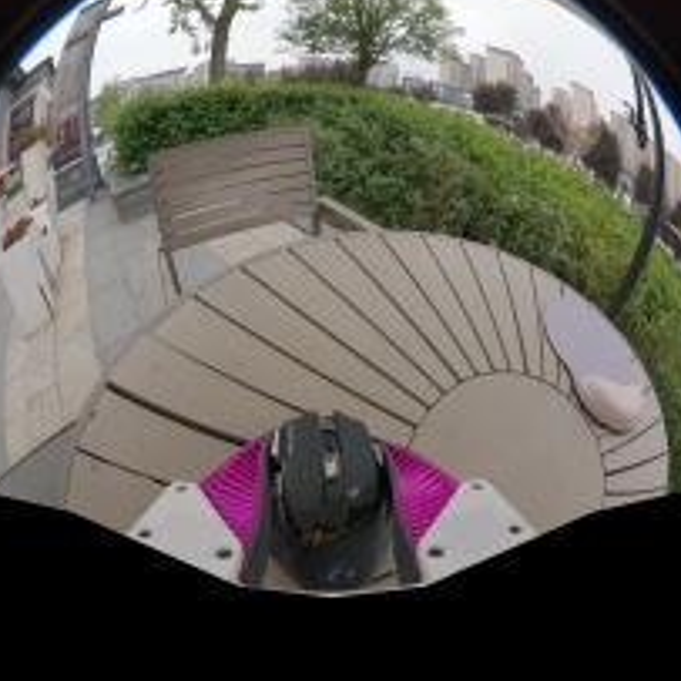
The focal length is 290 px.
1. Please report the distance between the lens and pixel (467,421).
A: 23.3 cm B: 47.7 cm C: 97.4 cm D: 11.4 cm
A
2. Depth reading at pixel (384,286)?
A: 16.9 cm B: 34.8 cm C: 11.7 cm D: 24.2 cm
B
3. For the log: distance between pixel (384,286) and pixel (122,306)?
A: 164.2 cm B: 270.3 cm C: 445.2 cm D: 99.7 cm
A
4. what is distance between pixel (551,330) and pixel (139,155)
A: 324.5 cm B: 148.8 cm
A
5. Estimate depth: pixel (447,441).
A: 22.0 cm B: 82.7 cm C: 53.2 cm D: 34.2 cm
A
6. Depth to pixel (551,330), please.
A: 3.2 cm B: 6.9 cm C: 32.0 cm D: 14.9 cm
C
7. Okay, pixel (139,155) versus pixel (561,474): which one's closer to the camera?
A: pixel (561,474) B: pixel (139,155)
A
